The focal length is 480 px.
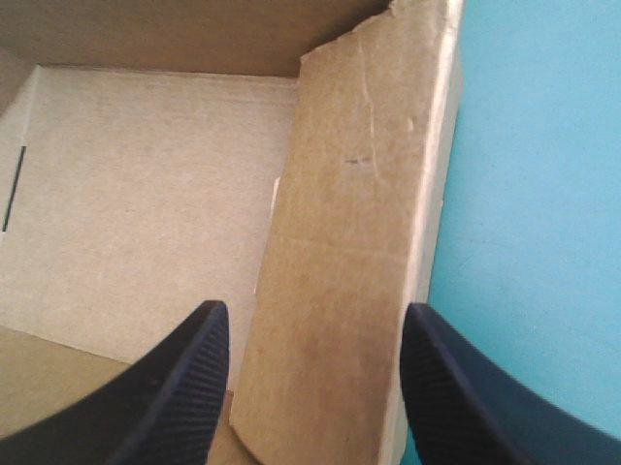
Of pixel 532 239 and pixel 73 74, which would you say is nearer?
pixel 532 239

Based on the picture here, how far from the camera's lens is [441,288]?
244 mm

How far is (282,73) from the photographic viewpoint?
27.8 centimetres

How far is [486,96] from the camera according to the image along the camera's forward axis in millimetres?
253

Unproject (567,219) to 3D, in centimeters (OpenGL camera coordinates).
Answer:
(12.4, -0.5, -23.3)

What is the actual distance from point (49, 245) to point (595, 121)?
12.74 inches

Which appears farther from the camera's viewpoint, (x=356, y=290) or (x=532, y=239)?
(x=532, y=239)

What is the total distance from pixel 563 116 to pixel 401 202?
5.33 inches

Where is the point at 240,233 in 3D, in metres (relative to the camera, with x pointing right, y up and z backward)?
(-0.040, -0.014, -0.278)

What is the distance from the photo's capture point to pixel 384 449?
0.477 feet

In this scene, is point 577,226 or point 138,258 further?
point 138,258

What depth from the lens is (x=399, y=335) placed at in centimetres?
14.6

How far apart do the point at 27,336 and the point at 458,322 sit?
25.8 centimetres

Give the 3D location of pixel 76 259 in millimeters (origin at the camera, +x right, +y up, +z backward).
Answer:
(-148, -31, -306)

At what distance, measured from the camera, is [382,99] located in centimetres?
17.4

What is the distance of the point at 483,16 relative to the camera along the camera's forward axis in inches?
10.23

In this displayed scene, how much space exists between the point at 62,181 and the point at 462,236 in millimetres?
254

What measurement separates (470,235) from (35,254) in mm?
270

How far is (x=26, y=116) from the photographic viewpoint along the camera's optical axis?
33.7cm

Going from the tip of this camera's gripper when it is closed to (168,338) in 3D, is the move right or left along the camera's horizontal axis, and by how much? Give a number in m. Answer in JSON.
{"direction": "left", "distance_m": 0.030}

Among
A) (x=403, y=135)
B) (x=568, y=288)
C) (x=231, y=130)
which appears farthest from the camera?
(x=231, y=130)

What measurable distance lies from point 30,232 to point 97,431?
0.297 meters

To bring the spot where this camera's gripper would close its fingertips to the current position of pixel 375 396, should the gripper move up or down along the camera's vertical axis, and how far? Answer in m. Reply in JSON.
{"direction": "down", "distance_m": 0.026}

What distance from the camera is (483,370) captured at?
87 millimetres

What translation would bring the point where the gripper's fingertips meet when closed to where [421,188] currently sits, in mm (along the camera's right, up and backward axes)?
(34, 39, -27)

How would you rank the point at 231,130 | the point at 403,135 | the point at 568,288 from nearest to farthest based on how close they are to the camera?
the point at 403,135 → the point at 568,288 → the point at 231,130

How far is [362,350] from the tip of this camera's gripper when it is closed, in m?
0.044
